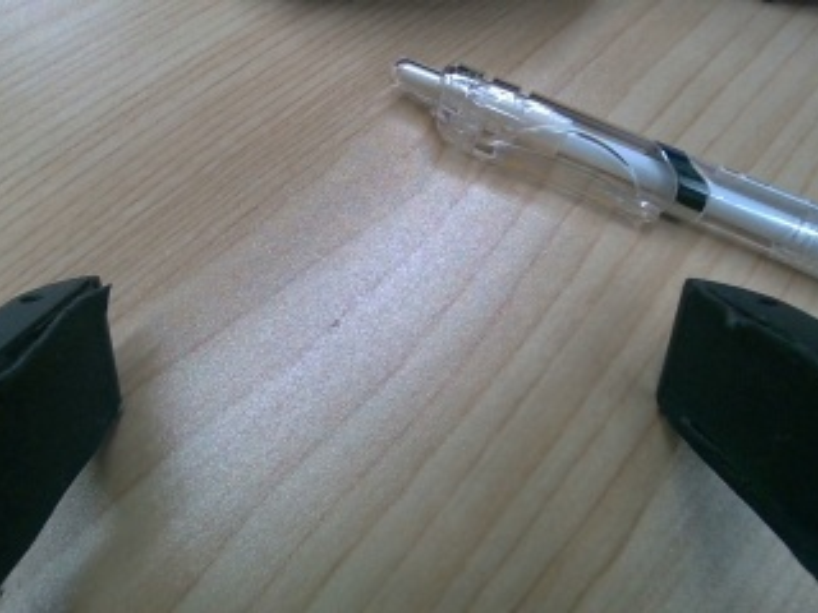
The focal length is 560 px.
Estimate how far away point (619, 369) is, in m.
0.10
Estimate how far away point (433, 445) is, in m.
0.09
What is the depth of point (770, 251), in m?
0.10
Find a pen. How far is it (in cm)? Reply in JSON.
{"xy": [609, 167], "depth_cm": 10.8}
